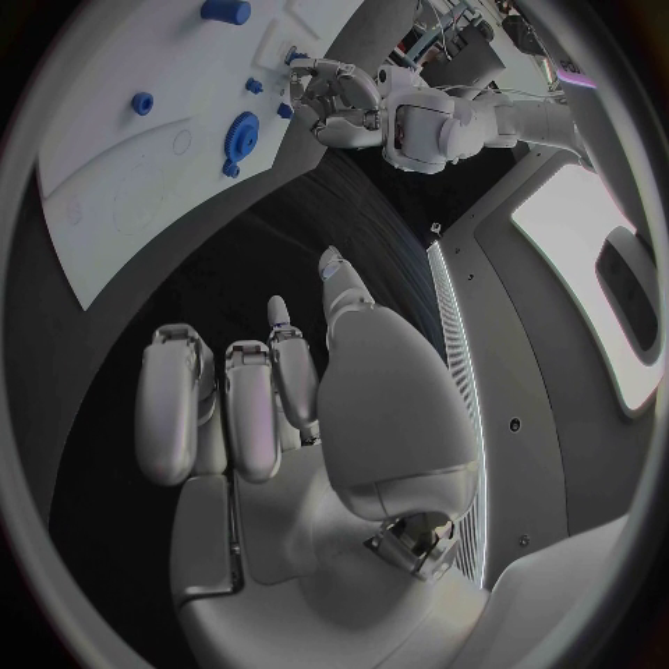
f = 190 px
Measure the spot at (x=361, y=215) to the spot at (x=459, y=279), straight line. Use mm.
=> It comes to 1296 mm.
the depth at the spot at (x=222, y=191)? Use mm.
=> Estimated at 249 mm.
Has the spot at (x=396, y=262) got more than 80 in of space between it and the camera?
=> no
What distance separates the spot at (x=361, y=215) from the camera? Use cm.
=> Depth: 160 cm.
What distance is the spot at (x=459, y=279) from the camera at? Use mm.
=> It's about 1853 mm away.
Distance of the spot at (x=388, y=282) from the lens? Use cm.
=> 134 cm.
